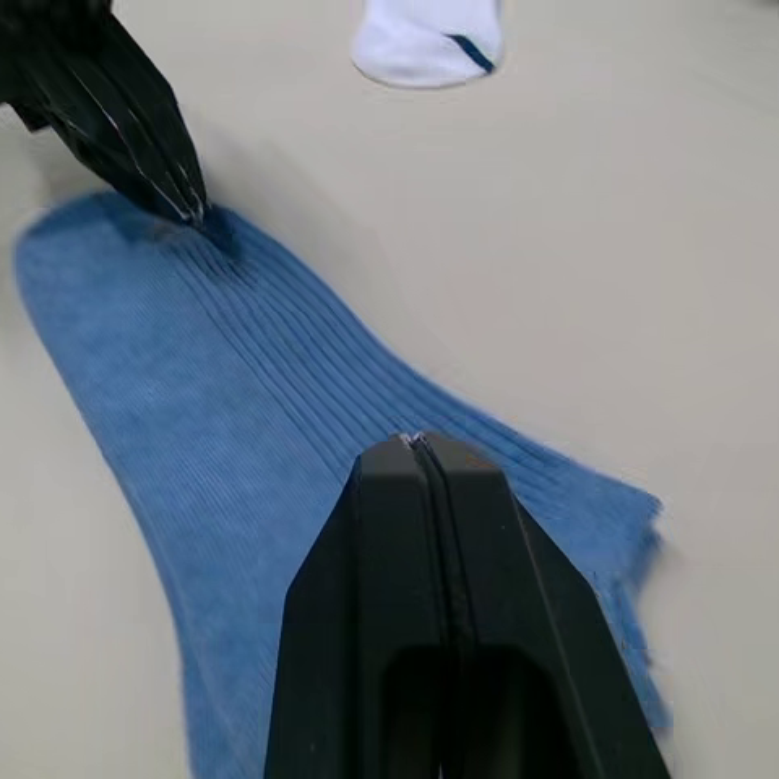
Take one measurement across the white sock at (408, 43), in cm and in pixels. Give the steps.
Real span ≈ 7.8 cm
Opposite edges: (354, 43), (502, 43)
Span in pixels = 502 − 354 = 148 px
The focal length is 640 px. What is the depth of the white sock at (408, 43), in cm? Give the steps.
Depth = focal length × real span / span in pixels = 640 × 7.8 / 148 = 33.7 cm
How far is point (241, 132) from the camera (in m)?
0.271
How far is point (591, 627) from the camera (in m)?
0.062
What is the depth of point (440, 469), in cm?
7.7
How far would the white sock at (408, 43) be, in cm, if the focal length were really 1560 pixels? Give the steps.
Depth = focal length × real span / span in pixels = 1560 × 7.8 / 148 = 82.2 cm
